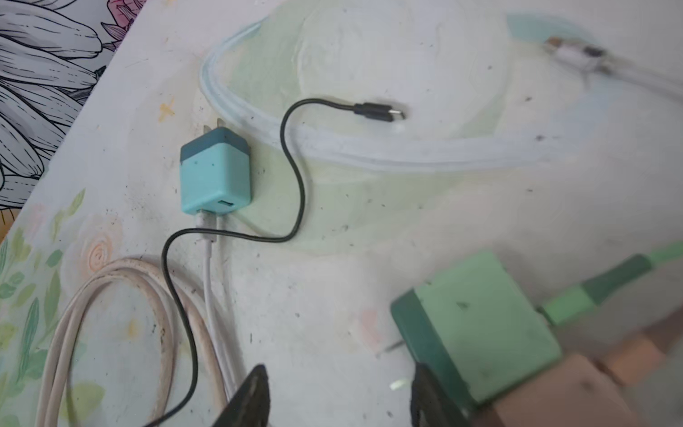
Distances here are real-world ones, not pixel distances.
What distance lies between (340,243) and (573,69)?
133 mm

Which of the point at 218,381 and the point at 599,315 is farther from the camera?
the point at 218,381

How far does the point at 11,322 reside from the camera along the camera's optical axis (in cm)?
30.2

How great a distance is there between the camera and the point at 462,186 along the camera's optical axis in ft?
0.475

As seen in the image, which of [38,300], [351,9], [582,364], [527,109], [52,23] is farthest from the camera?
[52,23]

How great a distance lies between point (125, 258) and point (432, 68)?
0.262 m

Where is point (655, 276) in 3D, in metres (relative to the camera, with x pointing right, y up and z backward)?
(0.112, -0.021, -0.109)

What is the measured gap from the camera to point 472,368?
0.340 ft

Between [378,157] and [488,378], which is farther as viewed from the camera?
[378,157]

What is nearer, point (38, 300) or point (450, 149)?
point (450, 149)

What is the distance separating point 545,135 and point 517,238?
0.149 ft

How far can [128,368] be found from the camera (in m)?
0.214

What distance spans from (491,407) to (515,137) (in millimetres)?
104

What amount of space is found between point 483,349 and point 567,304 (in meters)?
0.033

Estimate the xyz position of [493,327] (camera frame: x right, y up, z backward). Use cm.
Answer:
(5.2, -3.6, -10.4)

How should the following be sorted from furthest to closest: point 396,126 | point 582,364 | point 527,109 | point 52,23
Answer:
point 52,23 → point 396,126 → point 527,109 → point 582,364

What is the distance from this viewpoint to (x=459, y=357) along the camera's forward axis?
10.6 centimetres

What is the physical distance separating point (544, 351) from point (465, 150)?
0.283ft

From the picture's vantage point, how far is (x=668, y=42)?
123 mm

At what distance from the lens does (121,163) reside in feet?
0.922

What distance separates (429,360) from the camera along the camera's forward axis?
111mm

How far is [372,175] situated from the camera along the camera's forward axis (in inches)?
6.54

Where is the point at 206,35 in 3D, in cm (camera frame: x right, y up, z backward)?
(-12.1, 15.0, -26.9)
